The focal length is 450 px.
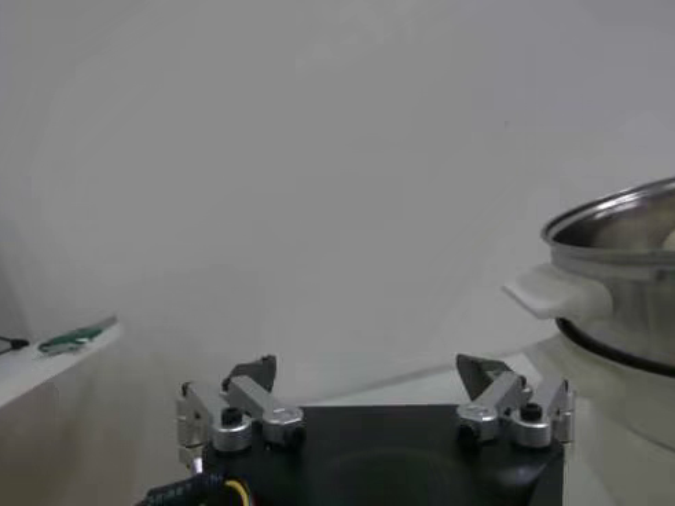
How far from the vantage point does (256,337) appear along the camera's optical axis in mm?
710

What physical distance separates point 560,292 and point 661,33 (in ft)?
1.637

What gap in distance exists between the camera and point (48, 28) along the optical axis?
0.685 metres

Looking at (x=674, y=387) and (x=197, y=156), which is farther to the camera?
(x=197, y=156)

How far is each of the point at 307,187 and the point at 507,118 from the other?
29.6cm

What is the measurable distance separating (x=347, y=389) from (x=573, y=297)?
0.479m

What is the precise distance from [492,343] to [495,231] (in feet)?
0.541

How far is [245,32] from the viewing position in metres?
0.647

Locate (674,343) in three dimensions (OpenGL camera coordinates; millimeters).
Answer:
(186, -50, -244)

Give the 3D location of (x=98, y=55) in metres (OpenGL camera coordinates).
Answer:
(-0.360, 0.296, -0.681)

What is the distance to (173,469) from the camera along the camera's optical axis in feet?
2.502

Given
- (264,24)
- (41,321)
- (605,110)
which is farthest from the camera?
(41,321)

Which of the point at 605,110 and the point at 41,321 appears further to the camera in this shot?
the point at 41,321

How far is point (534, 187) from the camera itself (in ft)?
2.046

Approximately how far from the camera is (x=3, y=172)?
0.727m

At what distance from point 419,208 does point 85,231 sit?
0.526 metres

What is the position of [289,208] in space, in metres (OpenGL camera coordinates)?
(-0.071, 0.066, -0.675)

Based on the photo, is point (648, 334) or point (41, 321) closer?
point (648, 334)

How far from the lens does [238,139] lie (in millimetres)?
670

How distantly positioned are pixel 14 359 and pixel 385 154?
1.774 ft

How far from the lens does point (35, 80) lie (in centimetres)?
69.9

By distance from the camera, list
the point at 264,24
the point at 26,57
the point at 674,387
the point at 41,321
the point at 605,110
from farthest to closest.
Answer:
the point at 41,321 → the point at 26,57 → the point at 264,24 → the point at 605,110 → the point at 674,387

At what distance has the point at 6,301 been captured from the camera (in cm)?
75.9
